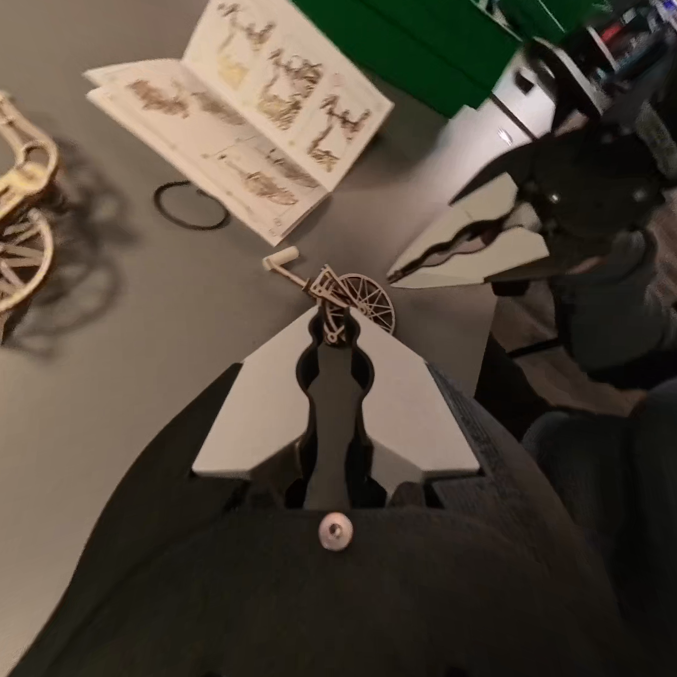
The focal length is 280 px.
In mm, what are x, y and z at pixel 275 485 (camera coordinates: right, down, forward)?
(-15, 35, 67)

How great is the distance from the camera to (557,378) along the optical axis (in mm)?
1477

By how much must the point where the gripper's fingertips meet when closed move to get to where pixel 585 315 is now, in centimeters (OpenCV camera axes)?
(23.5, -0.7, 11.8)

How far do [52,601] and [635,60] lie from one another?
5.691m

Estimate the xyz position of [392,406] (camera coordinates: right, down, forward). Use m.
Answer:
(0.015, 0.019, 0.080)

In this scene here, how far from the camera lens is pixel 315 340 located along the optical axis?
0.107 meters

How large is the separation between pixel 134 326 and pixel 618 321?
39.3cm

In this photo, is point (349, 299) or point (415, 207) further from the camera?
point (415, 207)

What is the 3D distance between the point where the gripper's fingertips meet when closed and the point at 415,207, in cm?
22.6

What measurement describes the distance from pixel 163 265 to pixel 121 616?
19.0cm

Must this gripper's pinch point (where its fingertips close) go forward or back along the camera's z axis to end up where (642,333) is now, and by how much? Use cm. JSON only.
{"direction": "forward", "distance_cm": 11.8}

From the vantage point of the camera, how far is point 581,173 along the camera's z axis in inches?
6.91

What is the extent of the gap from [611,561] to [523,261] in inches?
8.95

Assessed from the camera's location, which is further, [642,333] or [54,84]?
[642,333]

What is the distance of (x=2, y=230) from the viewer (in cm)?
14.1

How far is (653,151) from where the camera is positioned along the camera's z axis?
0.158m

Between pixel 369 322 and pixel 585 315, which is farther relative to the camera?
pixel 585 315

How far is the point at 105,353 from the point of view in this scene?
159 millimetres

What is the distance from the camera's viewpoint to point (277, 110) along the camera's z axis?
0.250m

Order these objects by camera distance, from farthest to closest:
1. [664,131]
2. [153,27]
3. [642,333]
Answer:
[642,333] > [153,27] > [664,131]

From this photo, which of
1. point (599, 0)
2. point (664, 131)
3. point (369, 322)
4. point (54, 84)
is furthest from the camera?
point (599, 0)

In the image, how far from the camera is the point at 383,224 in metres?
0.285

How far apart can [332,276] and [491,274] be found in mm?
113

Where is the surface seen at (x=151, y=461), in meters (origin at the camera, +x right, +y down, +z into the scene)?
(-0.043, 0.028, 0.065)

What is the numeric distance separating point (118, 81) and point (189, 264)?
0.460ft

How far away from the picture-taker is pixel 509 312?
4.875 ft

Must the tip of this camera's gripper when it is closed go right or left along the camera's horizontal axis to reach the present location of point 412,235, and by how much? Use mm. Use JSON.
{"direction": "right", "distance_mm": 77}
